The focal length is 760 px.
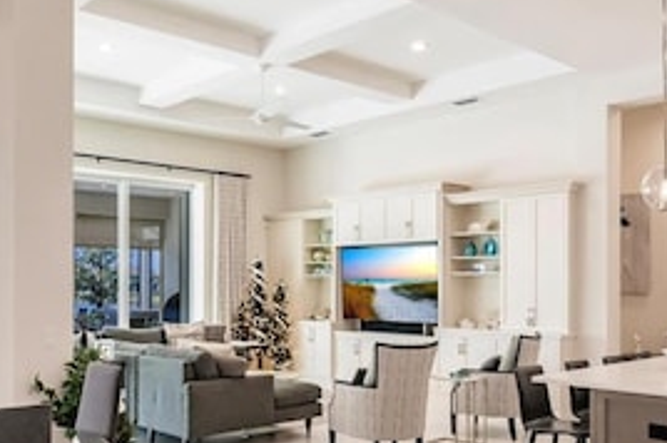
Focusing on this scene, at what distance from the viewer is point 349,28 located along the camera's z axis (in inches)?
252

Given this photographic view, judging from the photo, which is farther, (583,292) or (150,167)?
(150,167)

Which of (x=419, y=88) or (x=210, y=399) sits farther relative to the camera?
(x=419, y=88)

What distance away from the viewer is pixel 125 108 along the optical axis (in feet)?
27.9

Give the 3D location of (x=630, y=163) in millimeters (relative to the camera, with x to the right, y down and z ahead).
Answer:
(3166, -594, 8509)

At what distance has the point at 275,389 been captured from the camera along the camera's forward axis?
20.5 ft

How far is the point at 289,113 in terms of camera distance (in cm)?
981

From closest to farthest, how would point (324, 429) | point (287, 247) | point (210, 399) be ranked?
point (210, 399) → point (324, 429) → point (287, 247)

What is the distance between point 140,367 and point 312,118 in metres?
4.73

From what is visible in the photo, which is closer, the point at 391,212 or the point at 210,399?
the point at 210,399

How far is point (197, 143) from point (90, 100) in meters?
1.92

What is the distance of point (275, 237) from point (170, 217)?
62.4 inches

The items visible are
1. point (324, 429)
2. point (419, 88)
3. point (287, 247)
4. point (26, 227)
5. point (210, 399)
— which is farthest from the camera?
point (287, 247)

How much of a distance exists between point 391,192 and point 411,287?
3.80 feet

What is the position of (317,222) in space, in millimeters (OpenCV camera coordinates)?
(-258, 44, 10726)

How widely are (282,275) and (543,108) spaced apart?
13.8 ft

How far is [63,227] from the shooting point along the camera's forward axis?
404 centimetres

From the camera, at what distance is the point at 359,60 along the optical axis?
26.5 ft

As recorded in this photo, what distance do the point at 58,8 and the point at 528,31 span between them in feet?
12.3

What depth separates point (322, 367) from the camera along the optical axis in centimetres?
985

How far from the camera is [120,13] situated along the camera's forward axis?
5939mm

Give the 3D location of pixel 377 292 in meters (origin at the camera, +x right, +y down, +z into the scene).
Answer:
(0.52, 0.91, 9.47)

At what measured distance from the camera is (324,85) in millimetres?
8486
